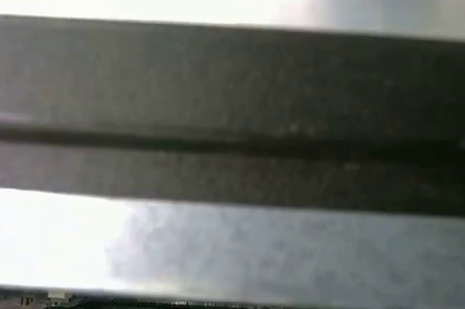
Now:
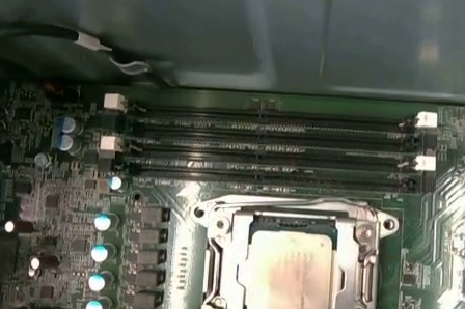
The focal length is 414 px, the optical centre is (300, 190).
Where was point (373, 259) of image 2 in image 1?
out of view
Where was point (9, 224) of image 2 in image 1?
out of view
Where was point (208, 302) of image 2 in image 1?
out of view
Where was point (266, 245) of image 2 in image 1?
out of view
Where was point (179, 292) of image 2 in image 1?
out of view
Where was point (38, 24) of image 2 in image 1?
out of view
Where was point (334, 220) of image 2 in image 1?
out of view
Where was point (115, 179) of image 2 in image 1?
out of view
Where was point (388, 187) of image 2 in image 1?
out of view
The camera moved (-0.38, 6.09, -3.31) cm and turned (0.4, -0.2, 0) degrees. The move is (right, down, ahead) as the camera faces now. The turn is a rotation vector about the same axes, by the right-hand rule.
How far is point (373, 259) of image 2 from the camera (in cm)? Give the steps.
In image 1: out of view, so can't triangulate
Estimated depth ≈ 19.6 cm
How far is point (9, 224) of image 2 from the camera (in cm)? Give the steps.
In image 1: out of view, so can't triangulate
Estimated depth ≈ 19.2 cm
